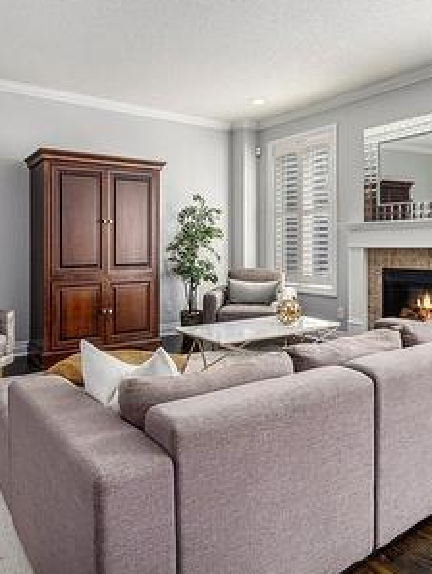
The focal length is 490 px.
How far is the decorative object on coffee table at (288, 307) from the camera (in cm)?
391.1
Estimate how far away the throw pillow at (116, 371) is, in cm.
167.7
